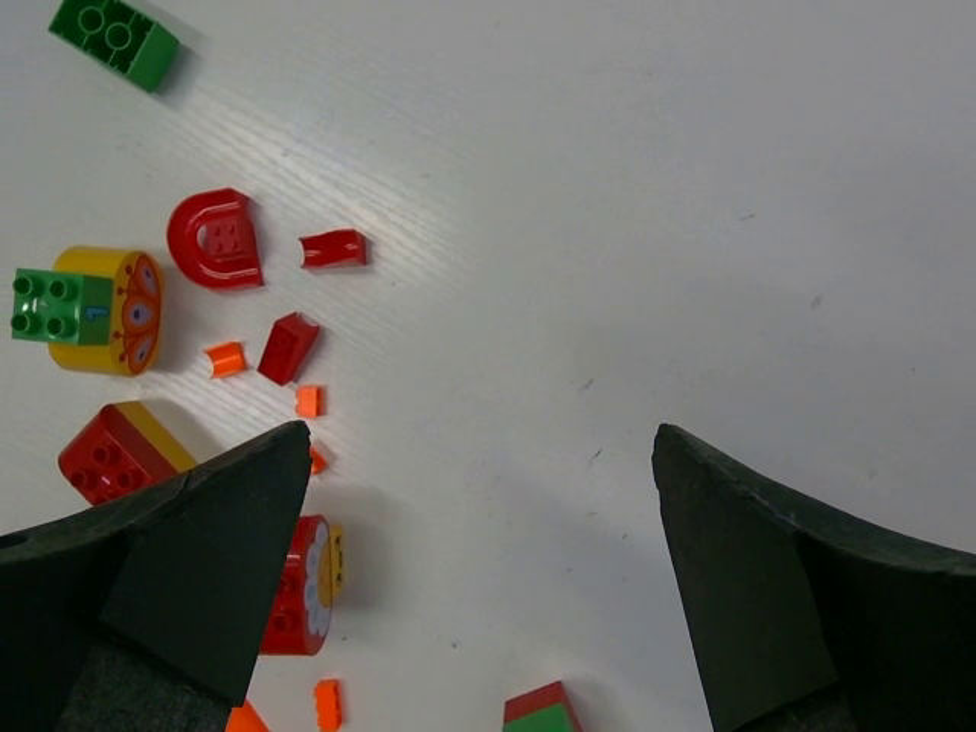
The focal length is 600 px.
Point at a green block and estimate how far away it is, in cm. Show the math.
Location: (58, 305)
Endpoints: (59, 341), (64, 273)
Size in pixels = sqrt((64 - 59)^2 + (341 - 273)^2) = 68 px
Physical size ≈ 2.9 cm
Distance from the camera = focal length * physical size / size in pixels = 600 * 2.9 / 68 = 25.6 cm
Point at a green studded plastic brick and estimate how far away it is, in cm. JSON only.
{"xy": [119, 37], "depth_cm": 29.5}
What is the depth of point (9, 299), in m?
0.319
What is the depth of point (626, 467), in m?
0.302
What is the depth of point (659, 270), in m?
0.299
